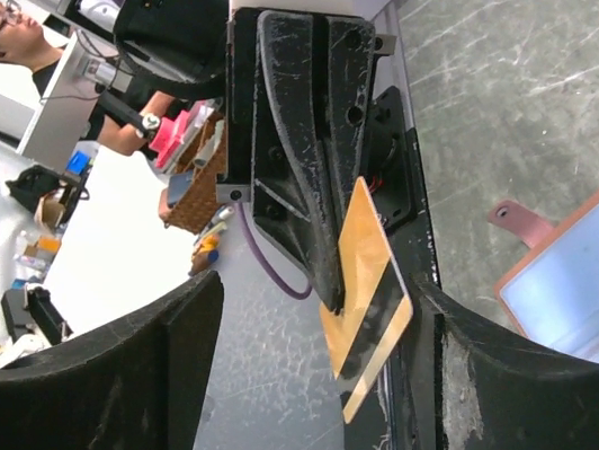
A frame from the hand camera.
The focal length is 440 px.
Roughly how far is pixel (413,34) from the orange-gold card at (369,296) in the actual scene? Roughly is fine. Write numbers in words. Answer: Fifty-one centimetres.
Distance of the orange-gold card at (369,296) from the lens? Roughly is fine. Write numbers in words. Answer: Fourteen centimetres.
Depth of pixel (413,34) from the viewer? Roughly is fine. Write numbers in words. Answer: Fifty-six centimetres.
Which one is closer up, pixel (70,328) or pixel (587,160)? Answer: Pixel (587,160).
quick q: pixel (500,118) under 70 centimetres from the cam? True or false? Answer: True.
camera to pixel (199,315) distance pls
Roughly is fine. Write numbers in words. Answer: Thirteen centimetres.
